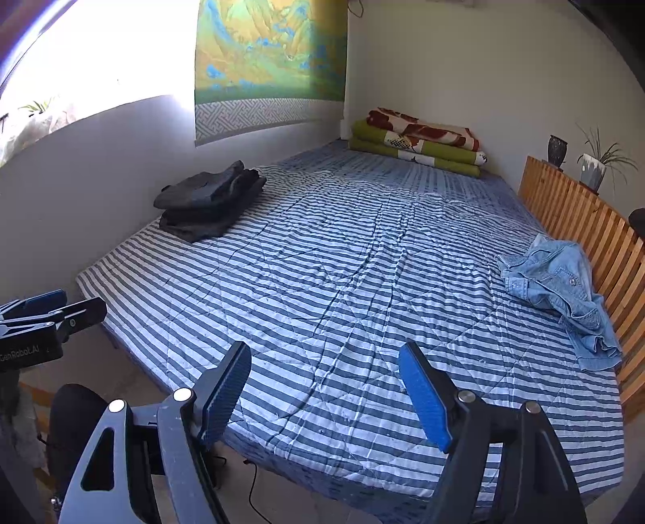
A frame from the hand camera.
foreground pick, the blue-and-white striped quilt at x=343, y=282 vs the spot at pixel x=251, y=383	The spot at pixel x=251, y=383.
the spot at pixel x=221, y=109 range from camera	70.3 centimeters.
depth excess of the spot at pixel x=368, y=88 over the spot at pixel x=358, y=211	82.7 centimeters.
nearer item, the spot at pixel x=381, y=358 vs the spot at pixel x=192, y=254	The spot at pixel x=381, y=358.
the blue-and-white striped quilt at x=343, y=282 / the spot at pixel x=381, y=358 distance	17.2 centimeters.
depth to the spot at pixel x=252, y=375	30.0 centimeters.
